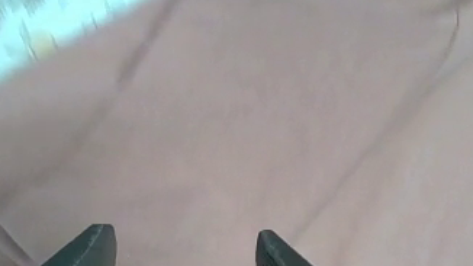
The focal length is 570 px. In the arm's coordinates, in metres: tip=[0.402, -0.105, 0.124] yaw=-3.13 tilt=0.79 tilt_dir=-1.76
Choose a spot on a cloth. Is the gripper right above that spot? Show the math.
Cloth: at (408, 85)
Where the gripper would land: (135, 186)
Offset right in the picture: about 0.133 m
Offset up in the picture: about 0.047 m
Picture right, in the arm's axes = (cos(yaw), sin(yaw)) = (cos(-3.13), sin(-3.13)) = (-1.000, -0.012)
Picture up, in the arm's axes = (-sin(yaw), cos(yaw)) = (0.012, -1.000)
Move = offset right * picture right + offset up * picture up = 0.133 * (-1.000, -0.012) + 0.047 * (0.012, -1.000) = (-0.132, -0.049) m
New position = tip + move = (0.402, -0.105) + (-0.132, -0.049) = (0.270, -0.154) m
Distance to move = sqrt((-0.132)^2 + (-0.049)^2) = 0.141 m
Lined up (within 0.02 m)? 0.141 >= 0.02, so no
